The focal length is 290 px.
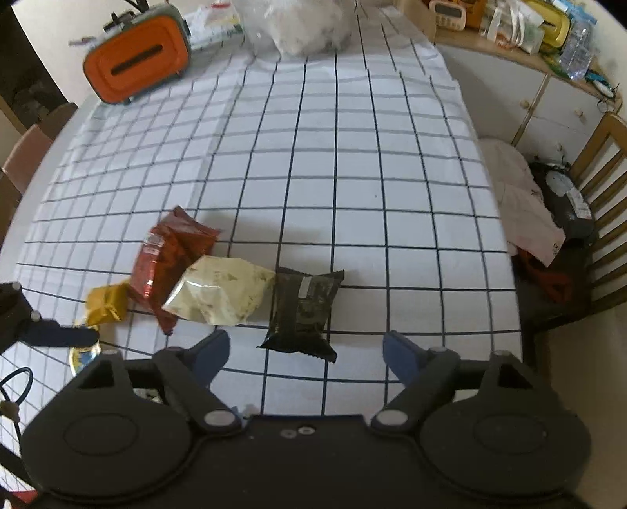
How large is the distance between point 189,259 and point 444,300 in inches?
8.42

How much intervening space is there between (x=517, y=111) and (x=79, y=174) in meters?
0.900

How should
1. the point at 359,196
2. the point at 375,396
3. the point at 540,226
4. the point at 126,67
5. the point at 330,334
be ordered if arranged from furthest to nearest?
the point at 540,226
the point at 126,67
the point at 359,196
the point at 330,334
the point at 375,396

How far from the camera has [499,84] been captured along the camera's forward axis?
432 mm

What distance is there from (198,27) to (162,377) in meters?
0.741

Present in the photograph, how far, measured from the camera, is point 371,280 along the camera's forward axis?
0.239 m

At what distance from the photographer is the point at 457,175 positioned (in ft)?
0.895

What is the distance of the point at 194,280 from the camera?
199mm

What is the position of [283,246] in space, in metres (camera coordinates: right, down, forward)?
(-0.022, -0.018, 0.259)

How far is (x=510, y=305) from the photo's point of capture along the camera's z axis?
0.215m

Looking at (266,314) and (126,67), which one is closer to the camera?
(266,314)

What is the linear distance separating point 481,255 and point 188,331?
27.3cm

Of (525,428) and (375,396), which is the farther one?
(375,396)

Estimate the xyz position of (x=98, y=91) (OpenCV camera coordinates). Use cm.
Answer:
(-37.0, -31.0, 34.4)

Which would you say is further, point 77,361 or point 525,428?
point 77,361

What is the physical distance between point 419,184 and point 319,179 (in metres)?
0.102

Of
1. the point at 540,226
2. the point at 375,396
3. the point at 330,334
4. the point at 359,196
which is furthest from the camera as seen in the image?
the point at 540,226

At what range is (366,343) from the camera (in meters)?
0.219

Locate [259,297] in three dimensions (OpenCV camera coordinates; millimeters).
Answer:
(-35, 22, 205)

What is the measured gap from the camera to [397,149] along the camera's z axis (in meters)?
0.293

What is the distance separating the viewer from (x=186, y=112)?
36.3 cm

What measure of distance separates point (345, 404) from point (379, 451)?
6.72 inches

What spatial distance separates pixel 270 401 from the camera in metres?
0.208
